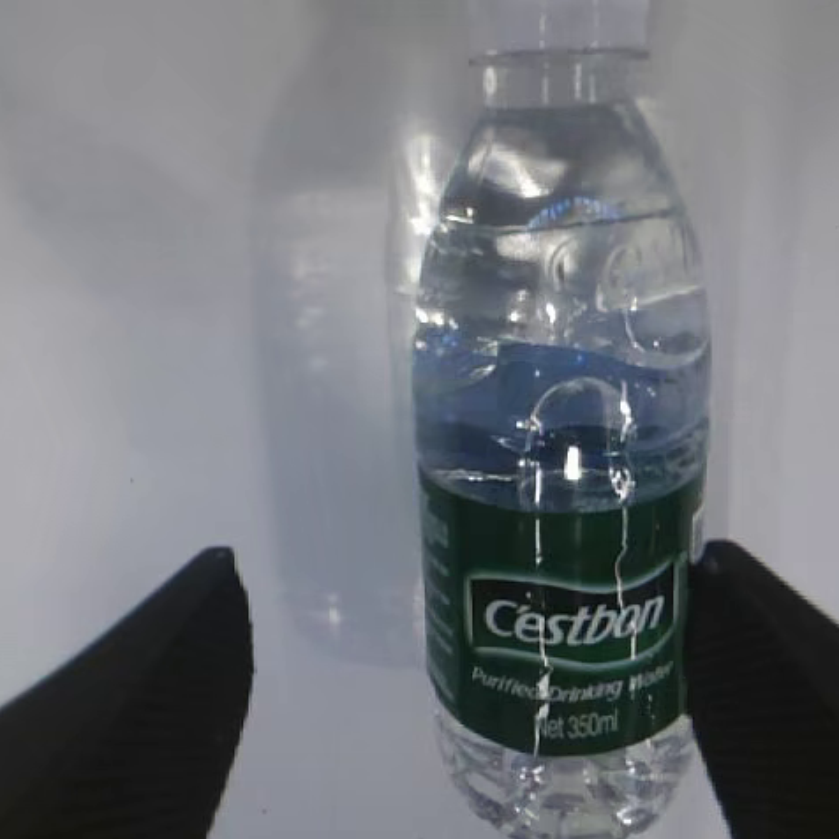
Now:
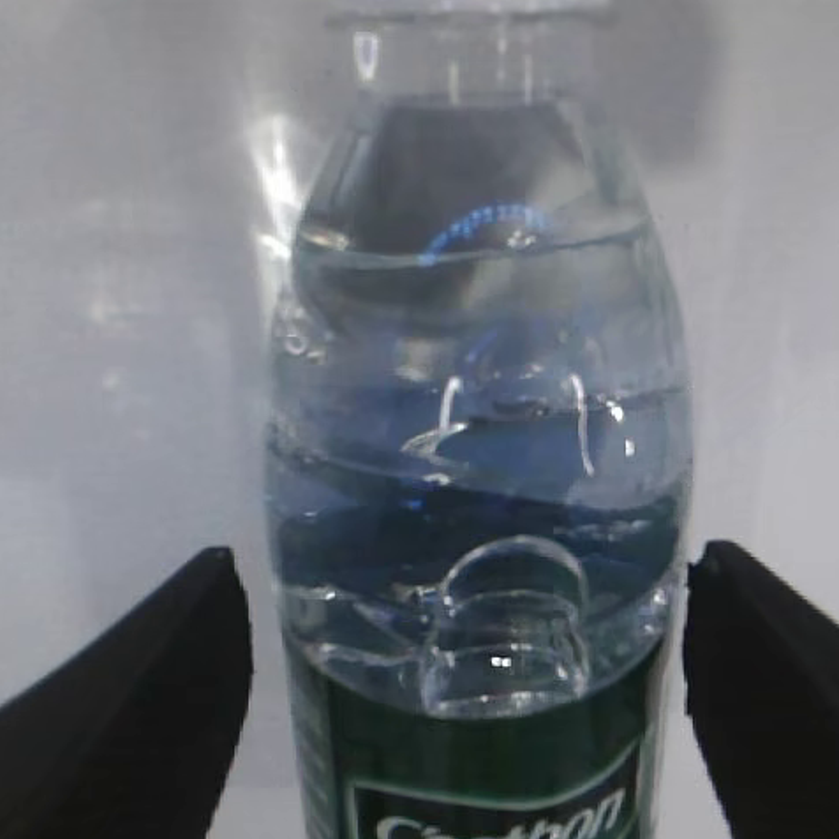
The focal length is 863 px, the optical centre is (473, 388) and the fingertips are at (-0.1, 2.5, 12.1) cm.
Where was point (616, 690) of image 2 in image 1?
[655, 510]
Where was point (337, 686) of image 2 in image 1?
[462, 499]
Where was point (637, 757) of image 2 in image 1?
[673, 573]
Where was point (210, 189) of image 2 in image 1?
[378, 186]
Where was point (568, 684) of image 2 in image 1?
[620, 495]
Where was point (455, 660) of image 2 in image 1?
[541, 470]
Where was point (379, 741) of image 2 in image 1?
[489, 538]
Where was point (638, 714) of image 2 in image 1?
[673, 539]
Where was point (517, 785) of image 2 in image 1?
[583, 571]
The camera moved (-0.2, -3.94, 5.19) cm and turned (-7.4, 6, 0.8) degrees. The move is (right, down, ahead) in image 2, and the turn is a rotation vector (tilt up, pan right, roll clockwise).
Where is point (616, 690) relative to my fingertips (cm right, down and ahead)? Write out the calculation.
Same point in image 1: (655, 510)
Lens distortion: small
Corrected for the turn = (655, 510) rotated by (7.4, -6, -0.8) degrees = (562, 395)
Disparity in y = 395 − 690 = -295 px
Pixels from centre = 395 − 388 = 7 px
Depth = (focal length × move down − pixels from centre × move ahead) ÷ disparity = (863 × (-3.94) − 7 × 5.19) ÷ (-295) = (-3400.22 − 36.33) ÷ (-295) = -3436.55 ÷ (-295) = 11.6 cm
Right of the camera = (x − centre x) × depth ÷ focal length = (616 − 473) × 11.6 ÷ 863 = 1.9 cm
Down from the camera = (y − centre y) × depth ÷ focal length = (690 − 388) × 11.6 ÷ 863 = 4.1 cm
From the fingertips = (right, down, depth) − fingertips = (1.9, 4.1, 11.6) − (-0.1, 2.5, 12.1) = (2.0, 1.6, -0.5) cm
If I closed now, would that point be between the fingertips? maybe
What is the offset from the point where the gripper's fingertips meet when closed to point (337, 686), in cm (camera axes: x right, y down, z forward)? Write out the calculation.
Same point in image 1: (462, 499)
Lens distortion: small
Corrected for the turn = (462, 499) rotated by (7.4, -6, -0.8) degrees = (372, 388)
Disparity in y = 388 − 686 = -298 px
Pixels from centre = 388 − 388 = 0 px
Depth = (focal length × move down − pixels from centre × move ahead) ÷ disparity = (863 × (-3.94) − 0 × 5.19) ÷ (-298) = (-3400.22 − 0) ÷ (-298) = -3400.22 ÷ (-298) = 11.4 cm
Right of the camera = (x − centre x) × depth ÷ focal length = (337 − 473) × 11.4 ÷ 863 = -1.8 cm
Down from the camera = (y − centre y) × depth ÷ focal length = (686 − 388) × 11.4 ÷ 863 = 3.9 cm
From the fingertips = (right, down, depth) − fingertips = (-1.8, 3.9, 11.4) − (-0.1, 2.5, 12.1) = (-1.7, 1.4, -0.7) cm
If I closed now, would that point be between the fingertips? yes
